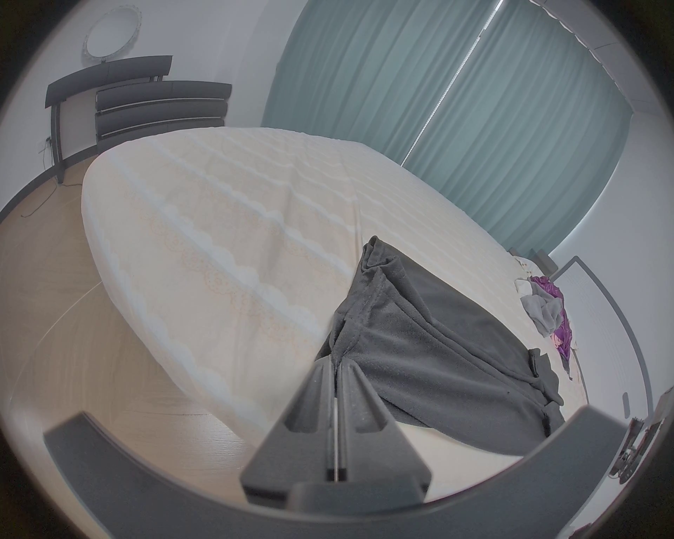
real distance the point at 422,174 to the point at 461,185 = 0.353m
the point at 390,119 camera distance = 1.234m
the point at 422,174 depth (from camera) = 1.363m
